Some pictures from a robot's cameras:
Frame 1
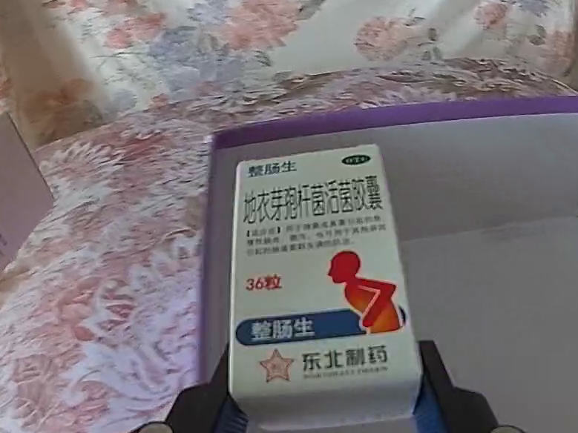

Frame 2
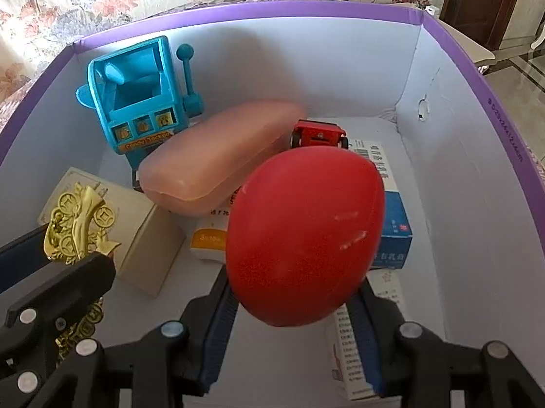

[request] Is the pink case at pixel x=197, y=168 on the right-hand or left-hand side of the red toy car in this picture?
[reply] left
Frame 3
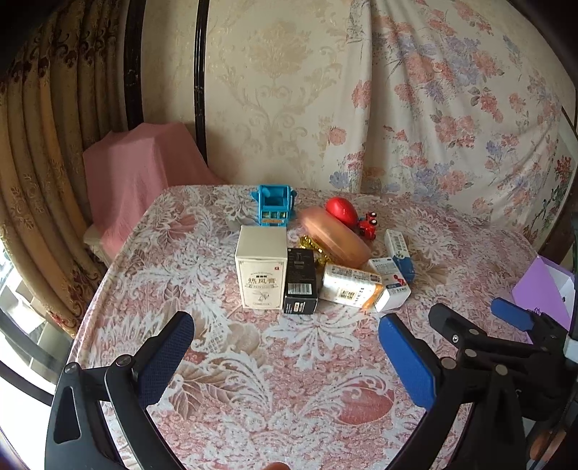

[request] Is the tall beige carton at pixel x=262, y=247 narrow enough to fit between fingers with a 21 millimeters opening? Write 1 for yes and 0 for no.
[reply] 0
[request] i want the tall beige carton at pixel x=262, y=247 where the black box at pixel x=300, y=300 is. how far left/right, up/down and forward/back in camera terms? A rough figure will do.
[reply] right 40 millimeters; down 62 millimeters; forward 31 millimeters
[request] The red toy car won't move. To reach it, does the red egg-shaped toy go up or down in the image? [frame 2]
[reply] up
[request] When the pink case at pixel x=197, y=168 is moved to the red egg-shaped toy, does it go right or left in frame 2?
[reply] right
